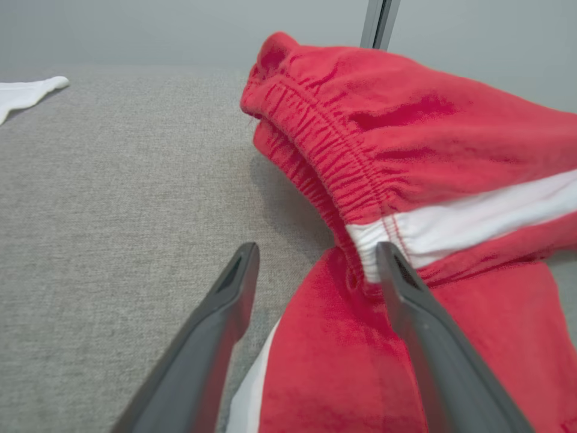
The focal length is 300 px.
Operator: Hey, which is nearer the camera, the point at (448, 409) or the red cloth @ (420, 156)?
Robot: point at (448, 409)
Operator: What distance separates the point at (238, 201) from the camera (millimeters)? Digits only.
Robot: 173
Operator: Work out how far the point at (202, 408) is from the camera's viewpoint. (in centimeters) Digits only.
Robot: 6.4
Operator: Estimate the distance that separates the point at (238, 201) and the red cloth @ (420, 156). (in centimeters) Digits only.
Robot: 10.1
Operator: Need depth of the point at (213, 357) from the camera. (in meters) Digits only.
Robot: 0.070
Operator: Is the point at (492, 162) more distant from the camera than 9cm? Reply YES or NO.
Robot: YES.
